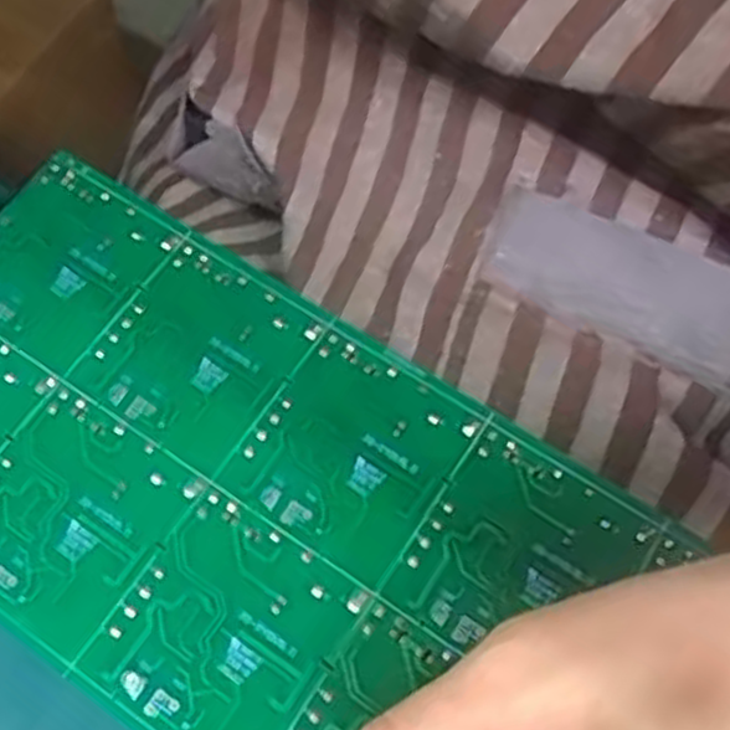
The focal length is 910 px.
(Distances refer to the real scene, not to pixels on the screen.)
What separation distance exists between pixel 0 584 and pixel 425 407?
0.356 feet

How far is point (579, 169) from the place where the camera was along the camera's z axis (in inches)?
10.86

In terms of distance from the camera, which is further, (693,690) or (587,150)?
(587,150)

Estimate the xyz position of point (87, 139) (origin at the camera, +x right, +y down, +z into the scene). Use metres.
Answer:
(-0.298, -0.242, 0.950)

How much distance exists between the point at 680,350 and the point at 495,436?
7.5cm

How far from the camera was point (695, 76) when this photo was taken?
0.630 ft

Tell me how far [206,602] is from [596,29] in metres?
0.148

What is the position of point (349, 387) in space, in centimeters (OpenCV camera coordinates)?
(-0.4, 0.6, 22.7)

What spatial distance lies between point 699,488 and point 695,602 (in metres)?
0.111

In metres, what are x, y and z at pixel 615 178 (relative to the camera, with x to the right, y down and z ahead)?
(0.070, -0.053, 0.274)

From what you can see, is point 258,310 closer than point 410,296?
Yes

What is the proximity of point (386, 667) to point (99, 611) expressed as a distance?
0.064 metres

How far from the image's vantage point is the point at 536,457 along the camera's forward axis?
22.5 centimetres

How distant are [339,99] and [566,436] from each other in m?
0.127

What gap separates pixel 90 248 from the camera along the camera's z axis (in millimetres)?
235

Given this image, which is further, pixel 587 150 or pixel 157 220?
pixel 587 150

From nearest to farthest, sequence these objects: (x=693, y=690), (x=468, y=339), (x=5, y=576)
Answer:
(x=693, y=690) → (x=5, y=576) → (x=468, y=339)

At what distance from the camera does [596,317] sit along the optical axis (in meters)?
0.276

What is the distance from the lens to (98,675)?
0.190 metres

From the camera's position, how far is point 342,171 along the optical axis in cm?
29.5

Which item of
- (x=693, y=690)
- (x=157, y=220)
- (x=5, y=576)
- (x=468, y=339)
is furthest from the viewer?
(x=468, y=339)

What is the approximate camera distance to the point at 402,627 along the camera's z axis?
20.3 centimetres

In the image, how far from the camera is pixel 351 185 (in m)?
0.294
